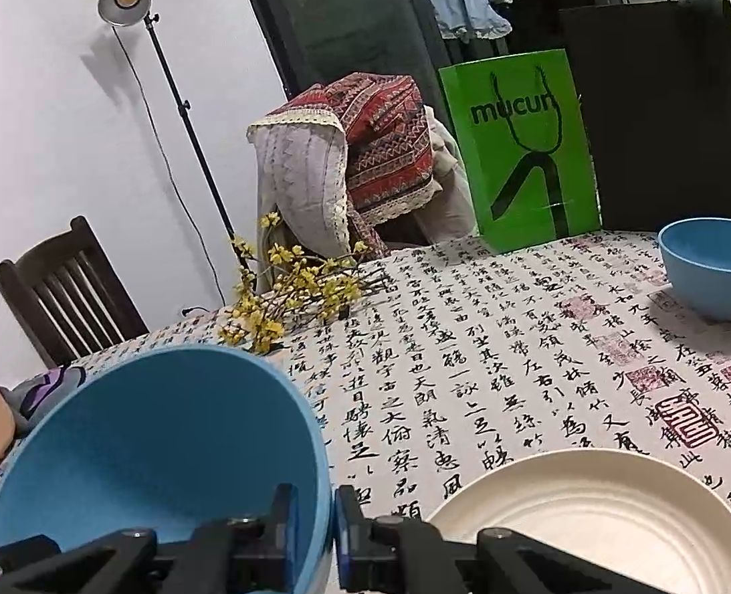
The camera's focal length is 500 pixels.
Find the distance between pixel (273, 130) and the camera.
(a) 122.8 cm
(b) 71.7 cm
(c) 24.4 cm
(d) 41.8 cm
a
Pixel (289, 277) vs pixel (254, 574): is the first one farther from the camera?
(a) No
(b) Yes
b
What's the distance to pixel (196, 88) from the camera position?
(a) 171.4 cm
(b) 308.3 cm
a
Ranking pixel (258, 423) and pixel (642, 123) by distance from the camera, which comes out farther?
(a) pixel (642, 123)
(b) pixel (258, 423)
a
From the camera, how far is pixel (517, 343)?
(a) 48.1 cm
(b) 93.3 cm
a
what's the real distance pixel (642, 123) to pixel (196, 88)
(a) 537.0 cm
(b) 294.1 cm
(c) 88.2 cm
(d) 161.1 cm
d
